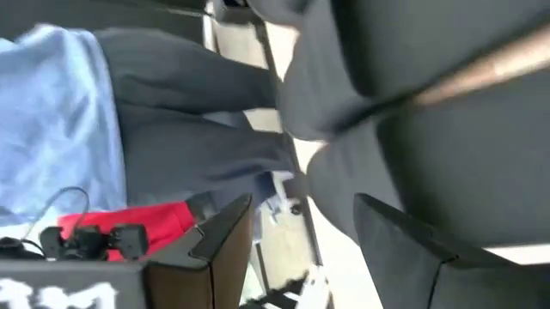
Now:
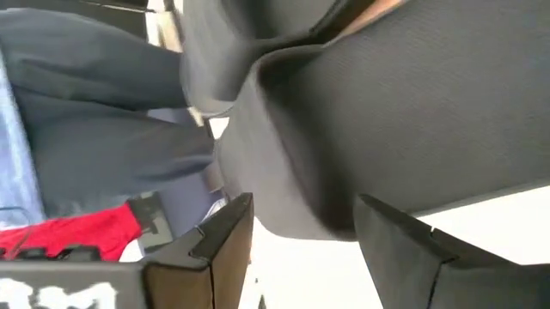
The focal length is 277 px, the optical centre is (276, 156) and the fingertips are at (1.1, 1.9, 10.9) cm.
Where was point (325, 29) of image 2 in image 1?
[424, 85]
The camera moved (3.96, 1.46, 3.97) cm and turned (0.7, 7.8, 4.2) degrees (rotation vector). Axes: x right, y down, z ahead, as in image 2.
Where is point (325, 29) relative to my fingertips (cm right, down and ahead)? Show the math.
Match in image 1: (424, 85)
Lens distortion: small
Without the rotation = (424, 85) rotated by (-0.7, -7.8, -4.2) degrees = (373, 84)
Shift in y = 84 − 29 = 55 px
Pixels from centre = 84 − 156 = -72 px
Depth = (focal length × move down − pixels from centre × move ahead) ÷ shift = (277 × 1.46 − (-72) × 3.97) ÷ 55 = (404.42 − (-285.84)) ÷ 55 = 690.26 ÷ 55 = 12.6 cm
Right of the camera = (x − centre x) × depth ÷ focal length = (325 − 276) × 12.6 ÷ 277 = 2.2 cm
Down from the camera = (y − centre y) × depth ÷ focal length = (29 − 156) × 12.6 ÷ 277 = -5.8 cm
Offset = (right, down, depth) − fingertips = (2.2, -5.8, 12.6) − (1.1, 1.9, 10.9) = (1.1, -7.7, 1.7) cm
If I closed now, would that point be between the fingertips? no
